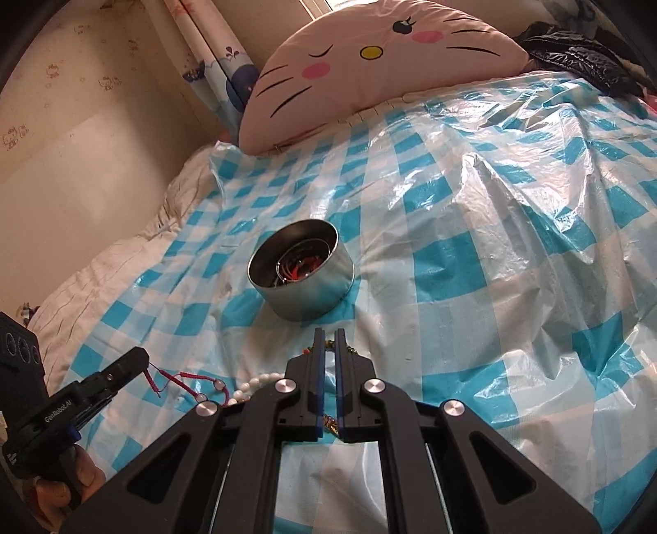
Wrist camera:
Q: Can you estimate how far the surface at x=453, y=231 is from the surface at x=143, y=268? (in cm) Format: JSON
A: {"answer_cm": 56.5}
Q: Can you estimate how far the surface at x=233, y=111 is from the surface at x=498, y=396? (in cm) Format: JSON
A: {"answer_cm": 108.1}
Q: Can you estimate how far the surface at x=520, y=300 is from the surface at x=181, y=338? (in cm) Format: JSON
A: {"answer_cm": 38.1}
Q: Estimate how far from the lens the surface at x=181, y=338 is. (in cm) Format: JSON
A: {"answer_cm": 30.1}
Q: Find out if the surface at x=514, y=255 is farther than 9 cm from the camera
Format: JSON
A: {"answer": true}
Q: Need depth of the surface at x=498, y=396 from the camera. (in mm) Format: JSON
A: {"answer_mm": 108}
